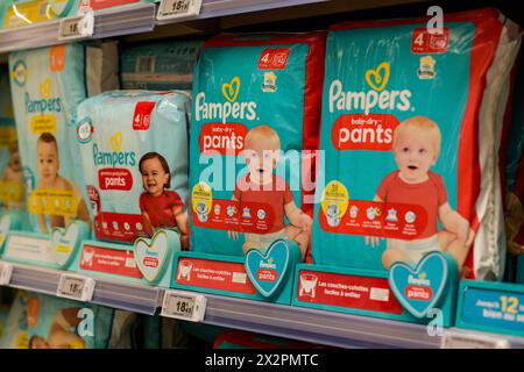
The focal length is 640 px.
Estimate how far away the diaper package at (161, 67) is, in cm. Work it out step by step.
Opposite edges: (119, 64), (194, 64)
Physical span: about 18.6 cm
Apparent span = 194 - 119 = 75 px
Depth = focal length * physical span / apparent span = 640 * 18.6 / 75 = 158.7 cm
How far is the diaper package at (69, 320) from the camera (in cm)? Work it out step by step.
Opposite edges: (26, 320), (112, 320)
Physical span: about 22.6 cm
Apparent span = 112 - 26 = 86 px
Depth = focal length * physical span / apparent span = 640 * 22.6 / 86 = 168.2 cm
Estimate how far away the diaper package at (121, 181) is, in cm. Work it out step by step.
Opposite edges: (131, 90), (131, 243)
Physical span: about 34.5 cm
Apparent span = 243 - 90 = 153 px
Depth = focal length * physical span / apparent span = 640 * 34.5 / 153 = 144.3 cm
